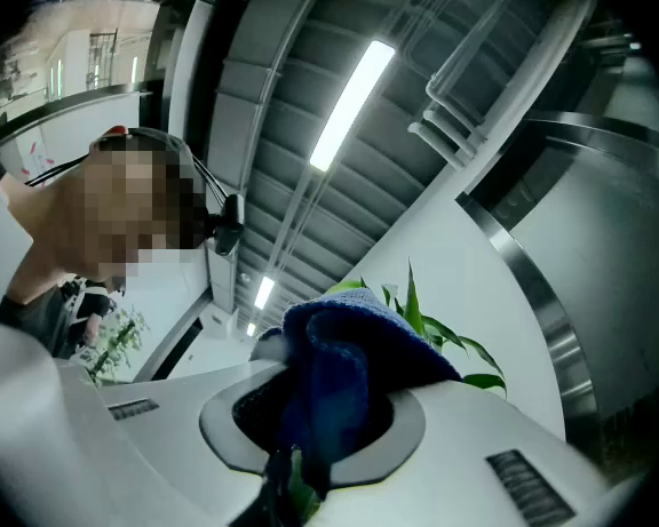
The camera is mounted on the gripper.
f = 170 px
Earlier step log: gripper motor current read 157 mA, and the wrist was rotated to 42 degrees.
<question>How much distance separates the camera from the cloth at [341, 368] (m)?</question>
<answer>0.08</answer>
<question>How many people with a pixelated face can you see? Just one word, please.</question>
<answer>One</answer>
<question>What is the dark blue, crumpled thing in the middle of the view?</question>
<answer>It is a blue cloth.</answer>
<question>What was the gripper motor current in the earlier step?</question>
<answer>The gripper motor current was 157 mA.</answer>
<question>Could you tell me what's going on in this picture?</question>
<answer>A blue cloth is bunched up over an opening in a white surface, with green leaves behind it and a person with a blurred face wearing headgear on the left, under a ceiling with bright lights.</answer>
